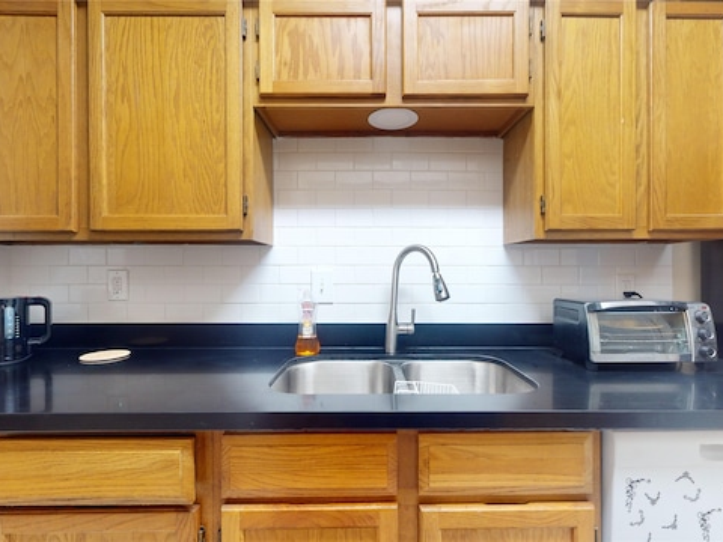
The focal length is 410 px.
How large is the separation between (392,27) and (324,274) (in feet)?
2.78

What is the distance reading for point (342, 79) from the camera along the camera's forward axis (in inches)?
48.5

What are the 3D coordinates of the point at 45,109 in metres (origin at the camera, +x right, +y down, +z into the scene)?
(-0.93, -0.48, 1.24)

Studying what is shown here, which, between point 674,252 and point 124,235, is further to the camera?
point 674,252

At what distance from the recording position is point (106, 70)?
1.22m

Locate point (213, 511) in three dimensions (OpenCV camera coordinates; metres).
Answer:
(-0.33, 0.54, 0.93)

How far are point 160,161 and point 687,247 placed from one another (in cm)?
190

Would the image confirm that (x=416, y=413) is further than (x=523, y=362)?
No

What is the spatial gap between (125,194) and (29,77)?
0.44m

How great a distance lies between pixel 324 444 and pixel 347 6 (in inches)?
47.5

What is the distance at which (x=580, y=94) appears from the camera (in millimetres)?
1219

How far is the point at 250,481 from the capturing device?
91 centimetres

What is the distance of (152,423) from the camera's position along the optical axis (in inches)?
34.9

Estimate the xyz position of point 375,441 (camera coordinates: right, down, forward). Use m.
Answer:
(0.03, 0.38, 0.91)

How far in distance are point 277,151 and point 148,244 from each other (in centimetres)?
59

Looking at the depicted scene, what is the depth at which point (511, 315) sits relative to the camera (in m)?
1.56

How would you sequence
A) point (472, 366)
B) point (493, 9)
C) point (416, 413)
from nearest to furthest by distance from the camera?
point (416, 413), point (493, 9), point (472, 366)

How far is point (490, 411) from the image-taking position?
2.87ft

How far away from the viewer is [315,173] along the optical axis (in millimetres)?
1571

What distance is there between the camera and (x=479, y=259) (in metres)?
1.56

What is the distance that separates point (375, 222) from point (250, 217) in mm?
496

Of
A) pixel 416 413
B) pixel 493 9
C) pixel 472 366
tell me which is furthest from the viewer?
pixel 472 366

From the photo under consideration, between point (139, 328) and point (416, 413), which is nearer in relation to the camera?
point (416, 413)
